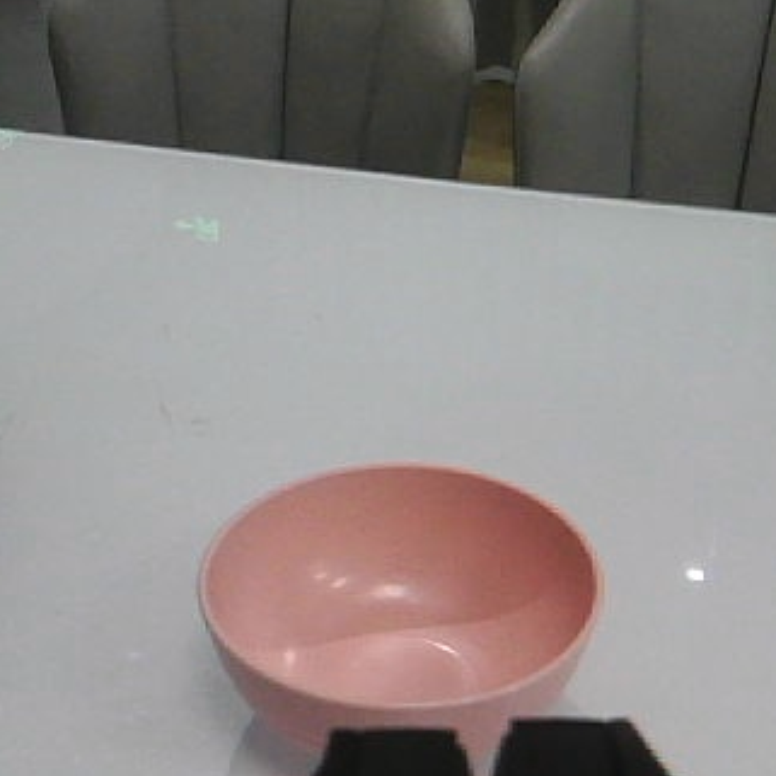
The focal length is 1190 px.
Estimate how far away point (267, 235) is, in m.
0.807
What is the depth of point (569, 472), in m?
0.568
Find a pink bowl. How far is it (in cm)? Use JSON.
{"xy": [383, 595], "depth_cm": 45.0}
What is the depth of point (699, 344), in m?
0.691
